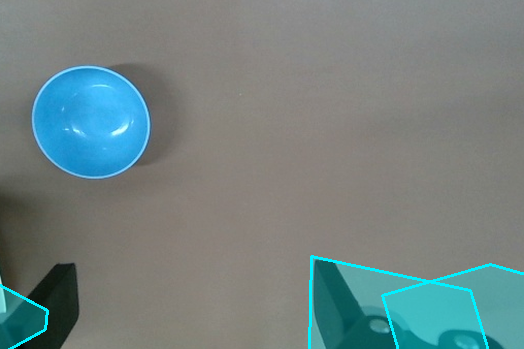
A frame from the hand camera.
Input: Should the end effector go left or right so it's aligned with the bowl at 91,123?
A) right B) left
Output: B) left
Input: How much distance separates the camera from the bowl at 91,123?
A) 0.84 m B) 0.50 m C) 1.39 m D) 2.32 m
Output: B) 0.50 m
